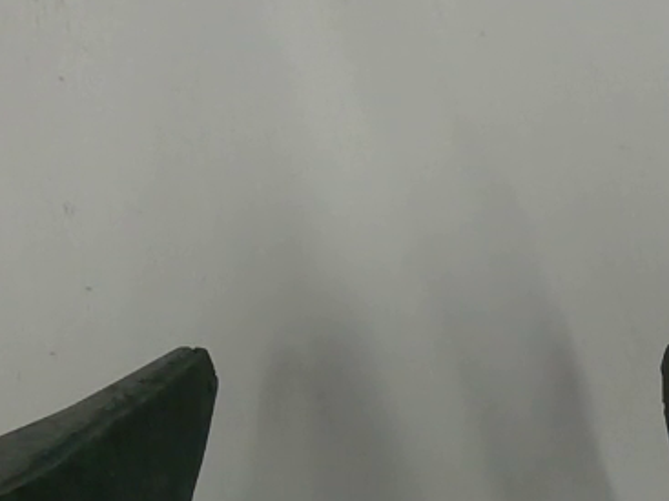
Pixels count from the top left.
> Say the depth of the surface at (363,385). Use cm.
18.8 cm
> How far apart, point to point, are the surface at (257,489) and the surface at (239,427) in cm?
1.5 cm
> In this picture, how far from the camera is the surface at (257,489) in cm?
17.9 cm
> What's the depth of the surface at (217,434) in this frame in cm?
18.4 cm
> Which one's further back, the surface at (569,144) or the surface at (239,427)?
the surface at (569,144)
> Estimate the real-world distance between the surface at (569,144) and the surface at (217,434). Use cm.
12.1 cm
